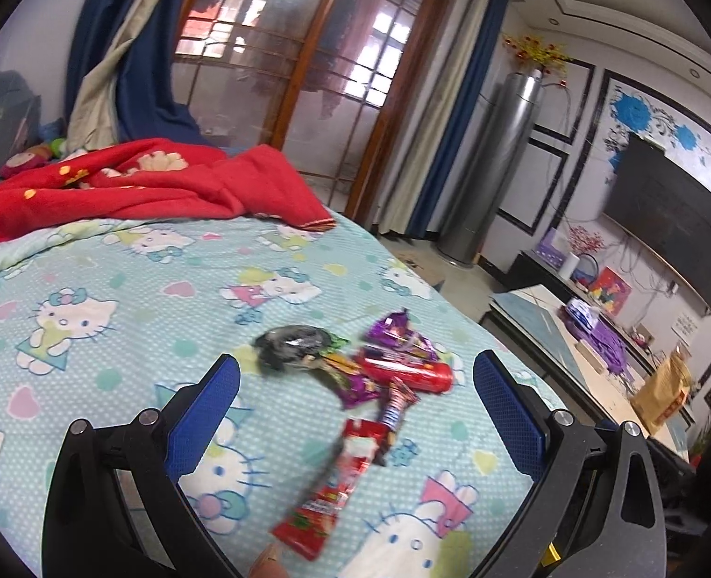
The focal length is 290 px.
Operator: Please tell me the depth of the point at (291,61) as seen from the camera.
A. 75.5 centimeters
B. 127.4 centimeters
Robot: B
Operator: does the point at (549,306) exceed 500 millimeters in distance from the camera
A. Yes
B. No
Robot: A
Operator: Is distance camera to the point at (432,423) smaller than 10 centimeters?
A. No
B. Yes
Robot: A
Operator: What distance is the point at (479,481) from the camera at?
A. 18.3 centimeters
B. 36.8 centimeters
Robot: A
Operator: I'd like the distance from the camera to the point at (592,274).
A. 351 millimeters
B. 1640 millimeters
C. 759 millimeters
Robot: B
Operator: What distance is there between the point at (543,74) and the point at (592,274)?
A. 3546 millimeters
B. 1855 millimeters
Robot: B
